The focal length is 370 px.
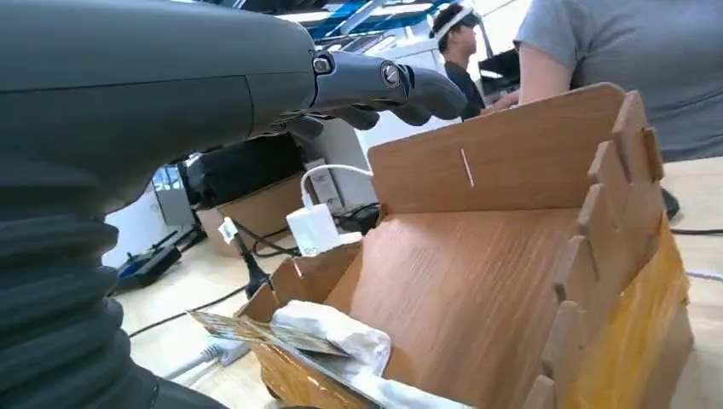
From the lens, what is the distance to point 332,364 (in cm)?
20.1

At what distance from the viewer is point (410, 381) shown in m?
0.181

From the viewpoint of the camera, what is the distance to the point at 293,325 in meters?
0.233

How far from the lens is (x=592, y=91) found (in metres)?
0.164

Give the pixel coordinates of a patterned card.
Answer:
(257, 335)

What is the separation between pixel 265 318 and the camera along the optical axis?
0.810 ft

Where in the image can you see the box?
[477, 290]

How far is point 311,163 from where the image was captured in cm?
77.4
